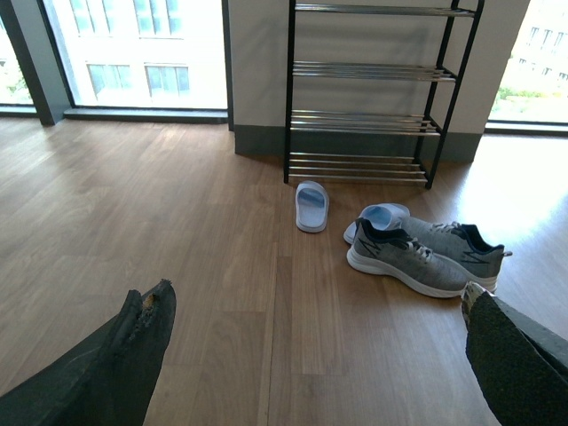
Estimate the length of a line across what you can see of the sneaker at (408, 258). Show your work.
Real size ≈ 9.8 cm
Edges: (400, 280), (416, 239)
Apparent size = sqrt((416 - 400)^2 + (280 - 239)^2) = 44 px
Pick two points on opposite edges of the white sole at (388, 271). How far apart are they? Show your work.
Real size ≈ 24.9 cm
Edges: (347, 255), (454, 297)
Apparent size = sqrt((454 - 347)^2 + (297 - 255)^2) = 115 px
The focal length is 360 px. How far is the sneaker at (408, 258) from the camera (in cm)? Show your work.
Depth = focal length * real size / apparent size = 360 * 9.8 / 44 = 80.2 cm
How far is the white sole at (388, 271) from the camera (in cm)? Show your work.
Depth = focal length * real size / apparent size = 360 * 24.9 / 115 = 77.9 cm
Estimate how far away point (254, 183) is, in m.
1.195
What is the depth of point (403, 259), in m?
0.777
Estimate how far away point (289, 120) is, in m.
1.168
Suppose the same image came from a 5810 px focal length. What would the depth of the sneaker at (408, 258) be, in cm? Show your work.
Depth = focal length * real size / apparent size = 5810 * 9.8 / 44 = 1294.0 cm
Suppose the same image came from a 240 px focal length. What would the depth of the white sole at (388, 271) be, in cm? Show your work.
Depth = focal length * real size / apparent size = 240 * 24.9 / 115 = 52.0 cm
